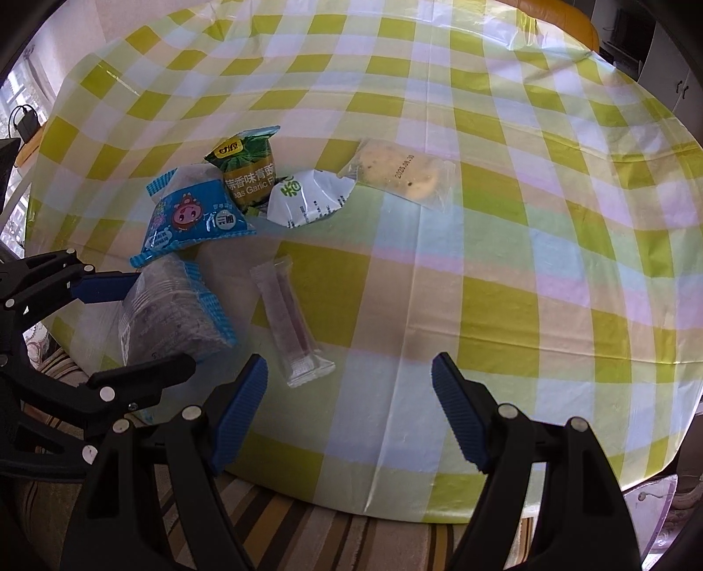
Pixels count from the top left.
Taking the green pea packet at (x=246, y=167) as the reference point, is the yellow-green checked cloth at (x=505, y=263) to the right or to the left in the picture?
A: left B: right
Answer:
B
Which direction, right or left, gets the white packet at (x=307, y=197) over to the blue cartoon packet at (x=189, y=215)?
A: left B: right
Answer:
A
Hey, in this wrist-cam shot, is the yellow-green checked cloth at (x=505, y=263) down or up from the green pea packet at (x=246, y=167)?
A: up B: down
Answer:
B
